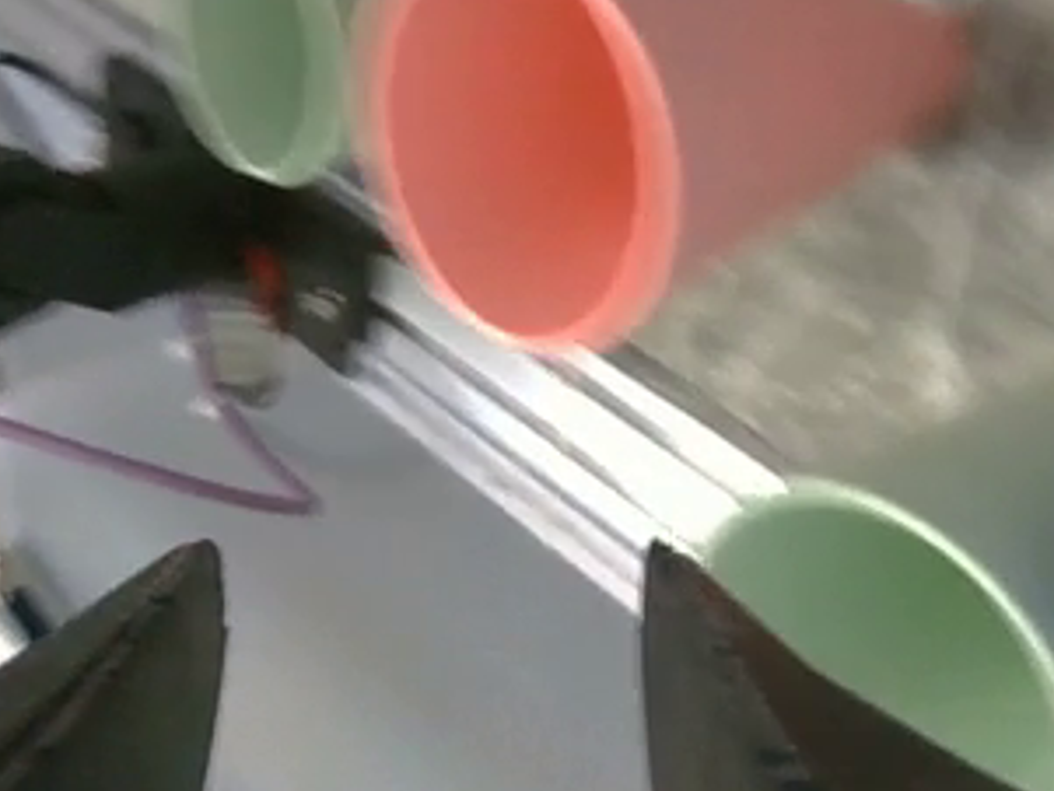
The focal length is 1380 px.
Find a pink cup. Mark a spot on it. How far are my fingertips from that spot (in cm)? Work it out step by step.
Where the fingertips would meet: pixel (424, 573), depth ≈ 14.9 cm
Pink cup: pixel (523, 166), depth ≈ 32.2 cm
Ahead = object depth - fingertip depth = 32.2 - 14.9 = 17.3 cm
Right of the fingertips ≈ 1.7 cm
Down from the fingertips ≈ -7.4 cm
Straight-line distance = sqrt(ahead^2 + right^2 + down^2) = sqrt(17.3^2 + 1.7^2 + (-7.4)^2) = 18.9 cm
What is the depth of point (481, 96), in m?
0.314
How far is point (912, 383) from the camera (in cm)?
37.9
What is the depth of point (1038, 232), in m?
0.336
